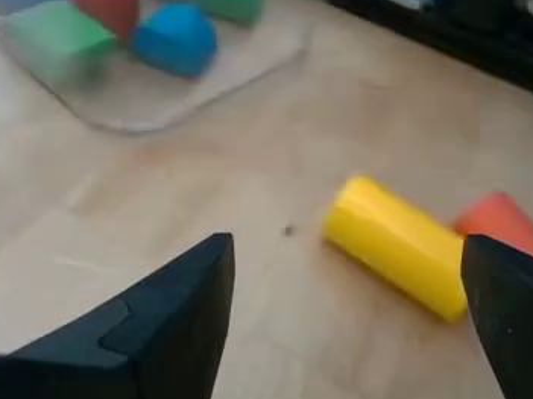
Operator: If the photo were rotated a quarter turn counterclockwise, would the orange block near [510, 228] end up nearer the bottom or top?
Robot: top
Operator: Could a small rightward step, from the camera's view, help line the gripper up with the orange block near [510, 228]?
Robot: yes
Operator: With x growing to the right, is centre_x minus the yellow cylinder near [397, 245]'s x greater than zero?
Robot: no
